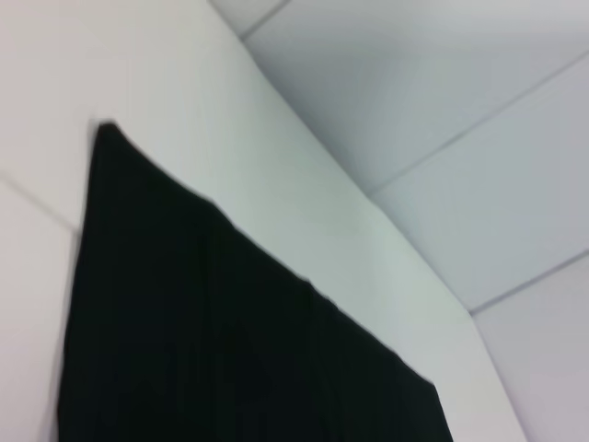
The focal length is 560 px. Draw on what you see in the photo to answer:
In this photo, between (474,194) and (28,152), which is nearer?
(28,152)

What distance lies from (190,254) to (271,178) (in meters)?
0.234

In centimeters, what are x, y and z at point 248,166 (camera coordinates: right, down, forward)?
(-4.1, -5.8, 56.6)

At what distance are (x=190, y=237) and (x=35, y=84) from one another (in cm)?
13.8

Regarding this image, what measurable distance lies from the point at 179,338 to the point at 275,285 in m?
0.151

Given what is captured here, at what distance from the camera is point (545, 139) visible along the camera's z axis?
88.5 centimetres

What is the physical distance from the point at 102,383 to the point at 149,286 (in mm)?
77

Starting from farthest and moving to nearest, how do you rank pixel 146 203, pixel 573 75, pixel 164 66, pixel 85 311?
pixel 573 75 → pixel 164 66 → pixel 146 203 → pixel 85 311

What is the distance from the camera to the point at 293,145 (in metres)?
0.740

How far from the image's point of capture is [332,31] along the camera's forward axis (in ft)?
2.577

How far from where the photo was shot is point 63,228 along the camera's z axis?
11.78 inches

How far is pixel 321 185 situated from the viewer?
29.55 inches

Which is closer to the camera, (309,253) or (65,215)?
(65,215)

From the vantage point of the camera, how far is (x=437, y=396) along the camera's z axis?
0.668 m

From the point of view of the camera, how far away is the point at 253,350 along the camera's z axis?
38.7 cm

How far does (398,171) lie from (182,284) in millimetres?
628

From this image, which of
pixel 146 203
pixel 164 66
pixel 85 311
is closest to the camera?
pixel 85 311

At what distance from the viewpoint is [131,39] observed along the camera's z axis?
493 millimetres

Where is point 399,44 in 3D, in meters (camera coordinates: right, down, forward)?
(0.158, -0.254, 0.799)

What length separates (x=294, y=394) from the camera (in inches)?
15.81

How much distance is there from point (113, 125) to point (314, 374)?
9.45 inches

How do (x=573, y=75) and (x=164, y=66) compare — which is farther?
(x=573, y=75)

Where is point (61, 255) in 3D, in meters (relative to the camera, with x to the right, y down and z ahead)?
(-0.116, 0.016, 0.288)
